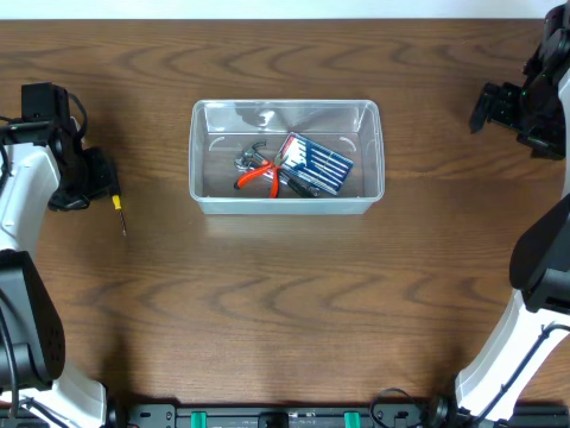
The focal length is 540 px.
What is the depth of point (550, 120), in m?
0.71
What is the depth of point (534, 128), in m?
0.73
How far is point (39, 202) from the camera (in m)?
0.57
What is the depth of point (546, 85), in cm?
65.5
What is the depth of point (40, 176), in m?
0.58
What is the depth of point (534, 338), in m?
0.58
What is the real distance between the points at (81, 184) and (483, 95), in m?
0.59
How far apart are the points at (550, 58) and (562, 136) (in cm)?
17.2
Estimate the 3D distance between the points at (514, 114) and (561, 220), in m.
0.30
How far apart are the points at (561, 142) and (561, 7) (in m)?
0.17
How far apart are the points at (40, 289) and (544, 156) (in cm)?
70.2
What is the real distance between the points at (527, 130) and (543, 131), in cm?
2.2
